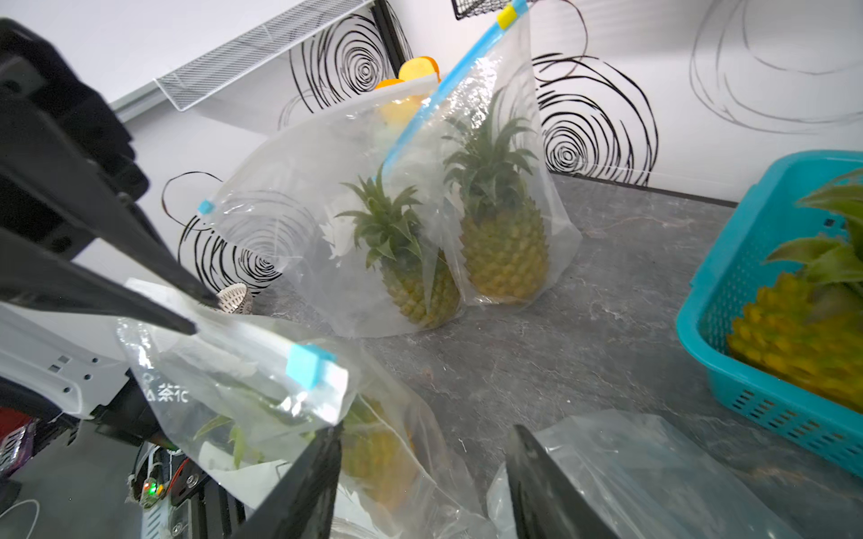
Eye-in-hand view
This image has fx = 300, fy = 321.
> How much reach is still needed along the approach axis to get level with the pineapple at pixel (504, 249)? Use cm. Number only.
26.5
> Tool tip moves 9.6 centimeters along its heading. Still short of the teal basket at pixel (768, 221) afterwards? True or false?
True
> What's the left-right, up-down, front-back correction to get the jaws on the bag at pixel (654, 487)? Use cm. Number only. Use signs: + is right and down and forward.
[19.6, 18.3, 9.0]
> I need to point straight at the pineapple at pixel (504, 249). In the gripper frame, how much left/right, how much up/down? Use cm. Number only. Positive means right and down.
[9.4, 5.3]
